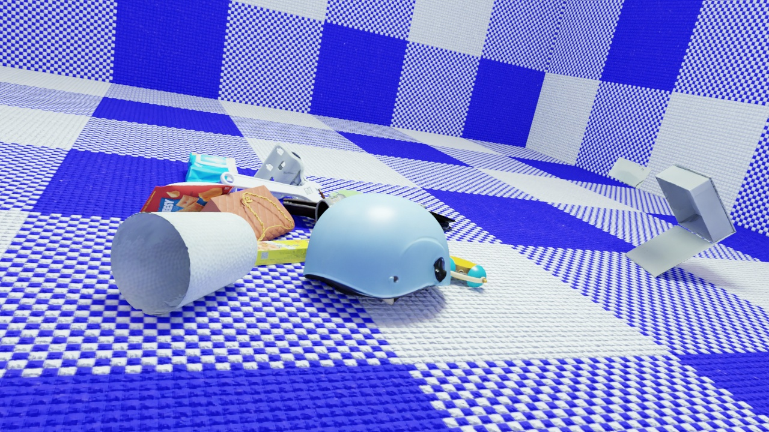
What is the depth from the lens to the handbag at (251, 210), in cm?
103.7
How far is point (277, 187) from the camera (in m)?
1.180
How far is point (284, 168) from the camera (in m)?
1.277
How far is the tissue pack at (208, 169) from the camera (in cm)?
133.2
